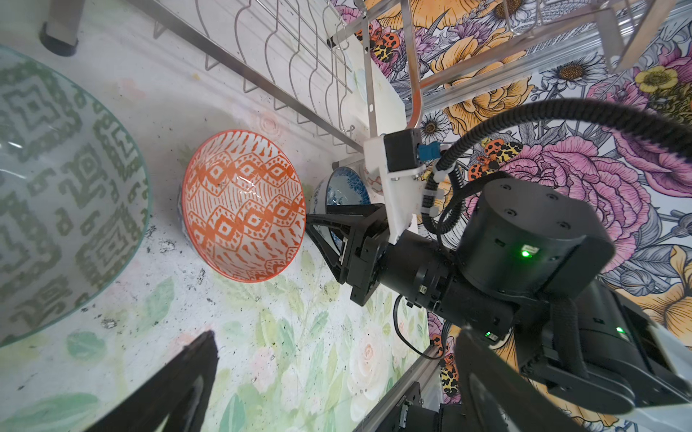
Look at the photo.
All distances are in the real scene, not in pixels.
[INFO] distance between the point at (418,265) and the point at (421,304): 1.4 in
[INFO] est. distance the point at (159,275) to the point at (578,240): 10.9 in
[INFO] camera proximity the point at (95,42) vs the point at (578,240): the point at (578,240)
